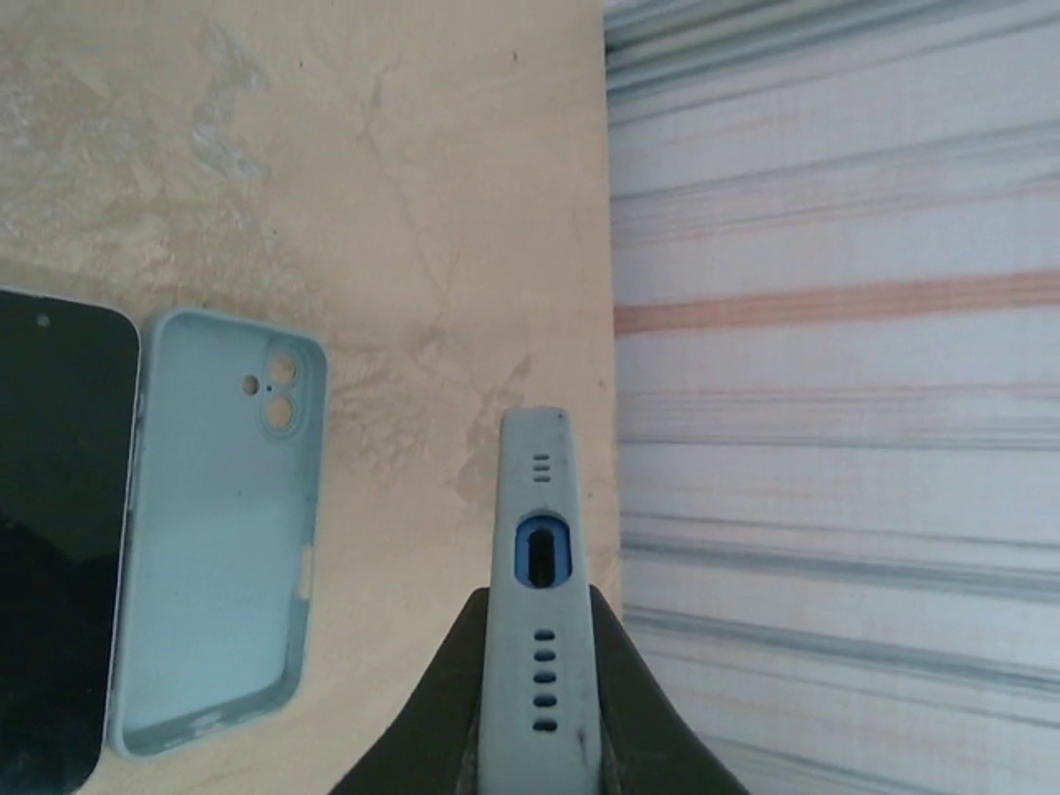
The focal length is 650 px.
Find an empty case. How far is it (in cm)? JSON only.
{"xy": [216, 530], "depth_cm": 23.6}
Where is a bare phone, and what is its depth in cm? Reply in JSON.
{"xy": [50, 530], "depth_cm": 18.5}
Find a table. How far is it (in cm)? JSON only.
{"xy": [414, 166], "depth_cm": 33.9}
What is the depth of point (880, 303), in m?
0.53
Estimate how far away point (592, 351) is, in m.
0.53
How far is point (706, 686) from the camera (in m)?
0.62
